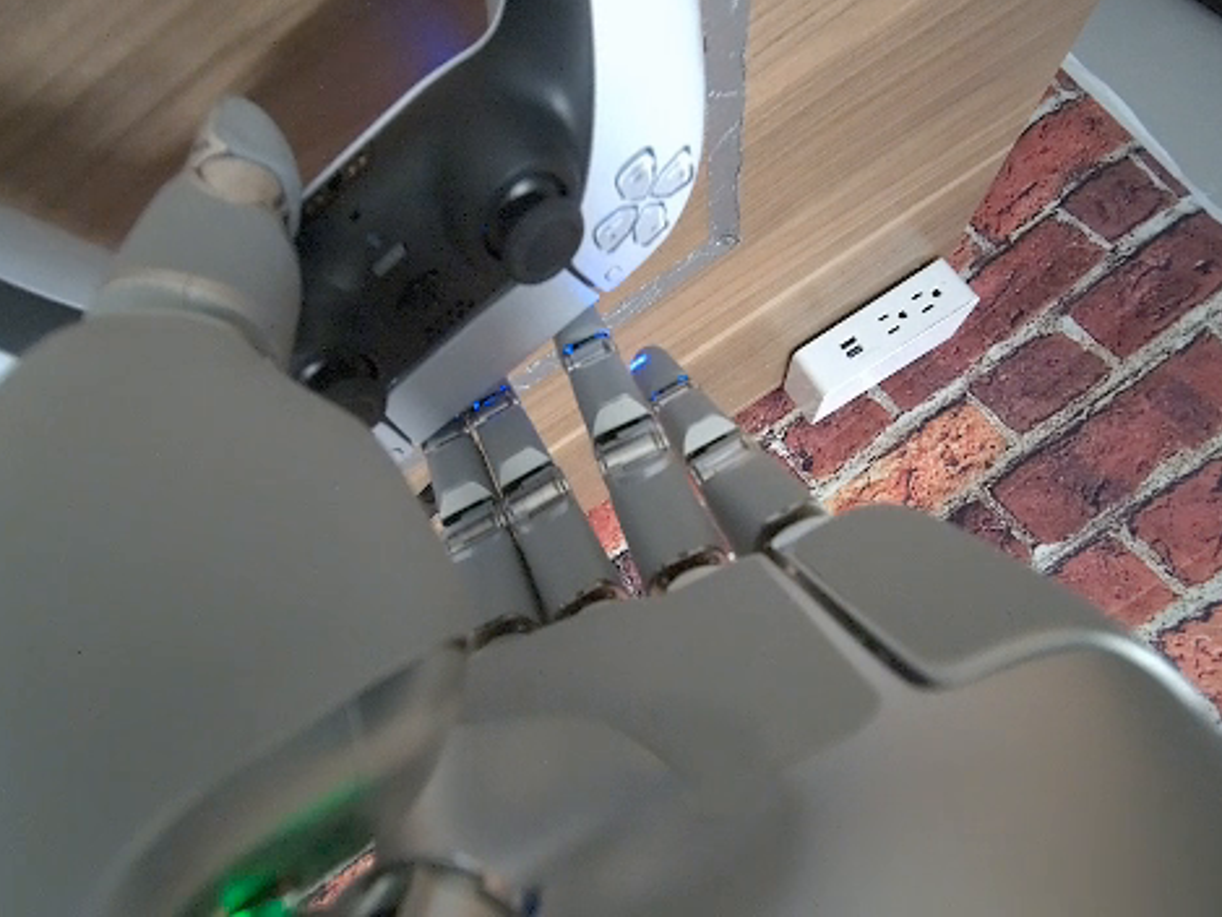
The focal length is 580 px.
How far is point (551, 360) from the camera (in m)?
0.32
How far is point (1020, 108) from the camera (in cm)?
34.5
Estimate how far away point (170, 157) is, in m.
0.15
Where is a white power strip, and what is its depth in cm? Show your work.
Location: (908, 321)
Edge pixels: (860, 310), (898, 369)
Apparent size = sqrt((898 - 860)^2 + (369 - 310)^2) = 70 px
Physical size ≈ 5.5 cm
Depth = focal length * physical size / apparent size = 580 * 5.5 / 70 = 45.6 cm
